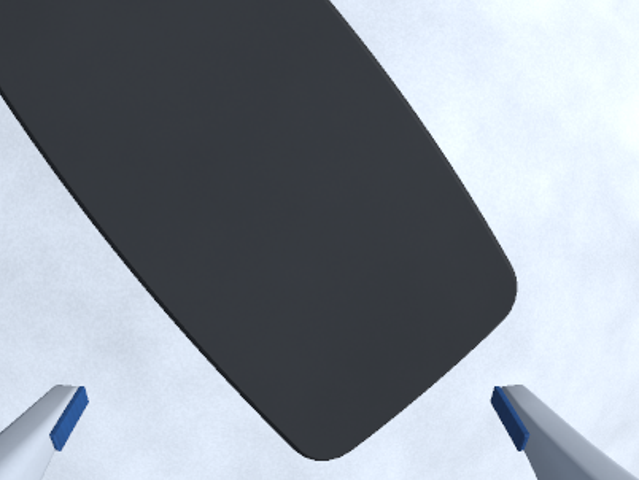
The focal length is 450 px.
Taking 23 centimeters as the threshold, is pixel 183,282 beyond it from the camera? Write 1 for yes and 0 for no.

0

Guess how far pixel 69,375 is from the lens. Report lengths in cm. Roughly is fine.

10 centimeters.

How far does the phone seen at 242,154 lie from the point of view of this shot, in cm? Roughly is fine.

10 centimeters.

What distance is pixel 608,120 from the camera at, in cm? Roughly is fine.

13 centimeters.

